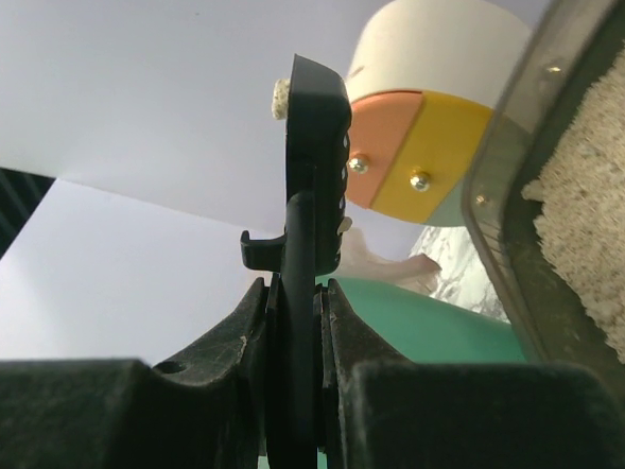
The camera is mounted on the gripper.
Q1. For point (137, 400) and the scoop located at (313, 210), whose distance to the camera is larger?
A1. The scoop located at (313, 210).

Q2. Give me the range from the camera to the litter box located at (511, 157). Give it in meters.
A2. About 0.384 m.

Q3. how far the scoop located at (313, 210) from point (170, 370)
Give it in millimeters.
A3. About 101 mm.

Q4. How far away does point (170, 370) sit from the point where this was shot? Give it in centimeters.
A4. About 7.1 cm.

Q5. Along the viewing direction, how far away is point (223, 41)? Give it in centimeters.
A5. About 64.3 cm.

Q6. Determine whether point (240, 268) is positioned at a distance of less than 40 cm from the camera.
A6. No.

